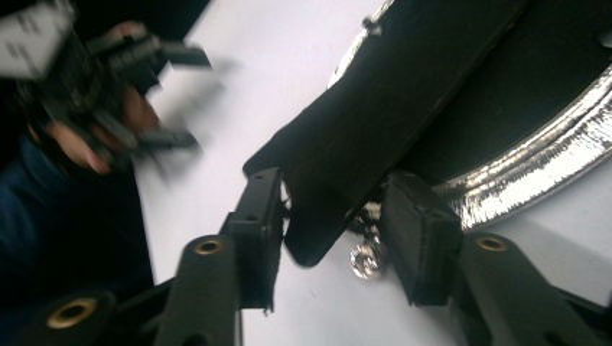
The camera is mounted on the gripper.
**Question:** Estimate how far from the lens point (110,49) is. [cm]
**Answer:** 27.2

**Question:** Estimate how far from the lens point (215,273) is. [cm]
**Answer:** 5.9

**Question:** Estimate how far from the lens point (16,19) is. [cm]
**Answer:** 22.8

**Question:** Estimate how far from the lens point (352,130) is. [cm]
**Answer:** 11.2

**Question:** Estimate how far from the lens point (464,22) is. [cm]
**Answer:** 10.5

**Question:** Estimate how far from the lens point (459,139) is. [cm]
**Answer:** 9.6

